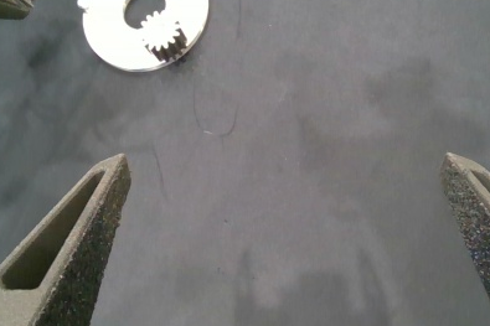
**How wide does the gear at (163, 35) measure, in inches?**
1.9 inches

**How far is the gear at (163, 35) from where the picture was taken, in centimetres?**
38.6 centimetres

